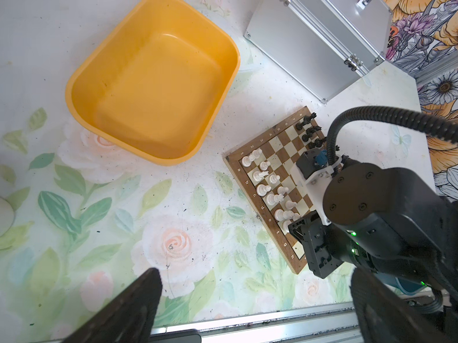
> how far till the fingertips are even with the board at column 280, row 143
A rough figure will do. Tell me briefly.
32 centimeters more.
> Tell me the horizontal and vertical moves to align the end effector with the silver case at column 321, row 38. A rough figure will do. Reply in plain English.
Needs 13 centimeters to the right and 13 centimeters up to point at the silver case at column 321, row 38.
> Camera view: the yellow tray at column 147, row 91 left or right of the gripper? Tell me briefly.
Left, as far as I can tell.
> After a 20 centimeters push forward along its pointing axis, is the end effector still shy of the silver case at column 321, row 38?
yes
> Which vertical adjustment, up or down in the camera picture, aims the jaws straight at the yellow tray at column 147, row 91? Tell me briefly.
Up.
> In this picture, the board at column 280, row 143 is left of the gripper or right? Tell me briefly.
It's right for the board at column 280, row 143.
> Tell me the distance from the viewpoint to the yellow tray at column 147, row 91. A rough figure will do. Tell me briefly.
32 centimeters from the camera.
